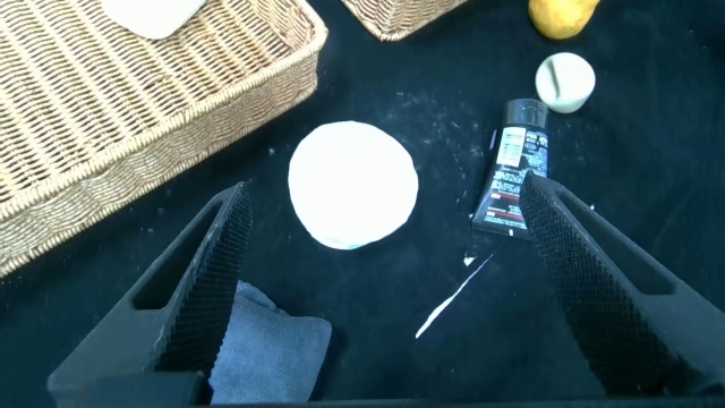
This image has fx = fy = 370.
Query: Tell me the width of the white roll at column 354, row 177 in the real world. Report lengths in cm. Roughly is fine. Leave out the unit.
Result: 10
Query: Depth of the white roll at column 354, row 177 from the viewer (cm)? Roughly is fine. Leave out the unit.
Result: 29
